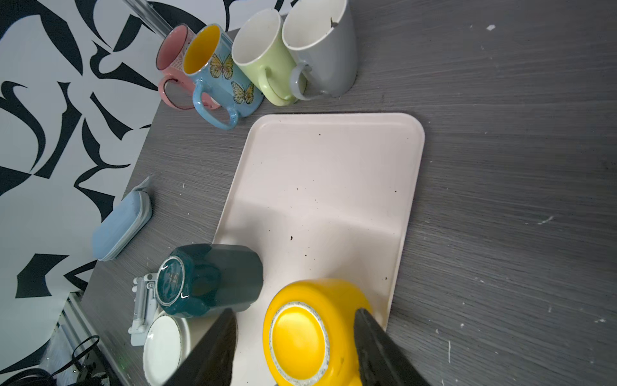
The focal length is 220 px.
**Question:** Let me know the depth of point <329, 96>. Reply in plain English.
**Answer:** Maybe 33.5 centimetres.

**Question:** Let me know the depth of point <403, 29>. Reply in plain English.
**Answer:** Maybe 30.5 centimetres.

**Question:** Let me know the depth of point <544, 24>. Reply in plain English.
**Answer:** Maybe 22.7 centimetres.

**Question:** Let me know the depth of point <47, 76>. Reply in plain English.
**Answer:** Maybe 48.1 centimetres.

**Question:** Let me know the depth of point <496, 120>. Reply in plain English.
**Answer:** Maybe 22.4 centimetres.

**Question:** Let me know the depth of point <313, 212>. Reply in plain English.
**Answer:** Maybe 29.4 centimetres.

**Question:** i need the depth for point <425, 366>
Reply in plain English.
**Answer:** Around 20.0 centimetres.

